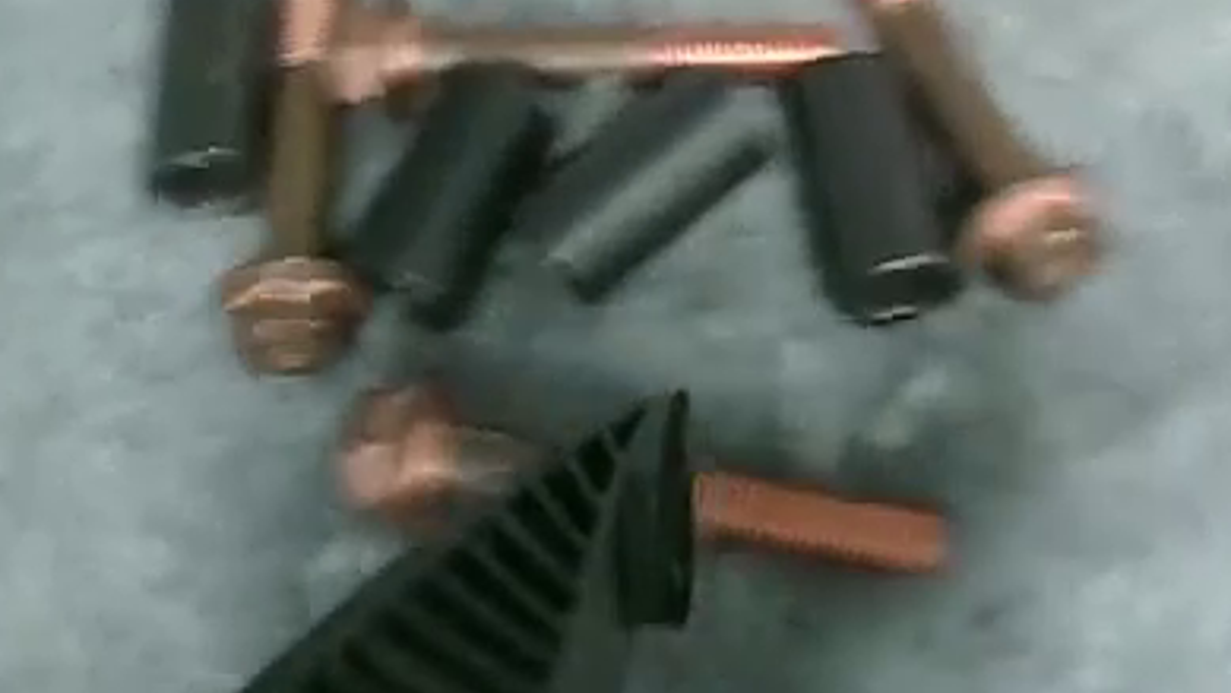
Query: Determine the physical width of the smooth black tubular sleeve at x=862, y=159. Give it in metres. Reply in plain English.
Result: It measures about 0.017m.
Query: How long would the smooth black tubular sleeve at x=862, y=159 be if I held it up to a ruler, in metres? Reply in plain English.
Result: 0.038m end to end.
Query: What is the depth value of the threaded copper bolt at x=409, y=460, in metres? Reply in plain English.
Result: Maybe 0.176m.
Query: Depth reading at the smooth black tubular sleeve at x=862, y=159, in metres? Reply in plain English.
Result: The camera is 0.191m from the smooth black tubular sleeve at x=862, y=159.
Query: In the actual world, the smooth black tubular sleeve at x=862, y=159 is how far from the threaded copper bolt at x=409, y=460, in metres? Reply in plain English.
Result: 0.069m
